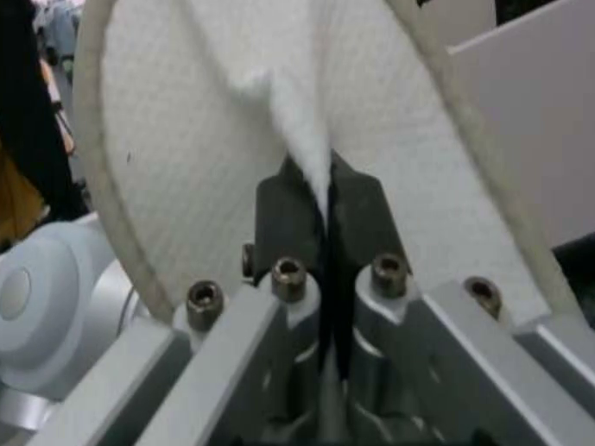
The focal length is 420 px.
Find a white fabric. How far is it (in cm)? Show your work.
Pixel: (247, 28)
Edges: (134, 228), (431, 78)
Apparent size = √((431 - 134)² + (228 - 78)²) = 333 px
Real size ≈ 10.6 cm
Depth = focal length · real size / apparent size = 420 · 10.6 / 333 = 13.4 cm
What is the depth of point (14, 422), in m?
0.27
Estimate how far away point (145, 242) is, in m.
0.12
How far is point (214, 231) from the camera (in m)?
0.13
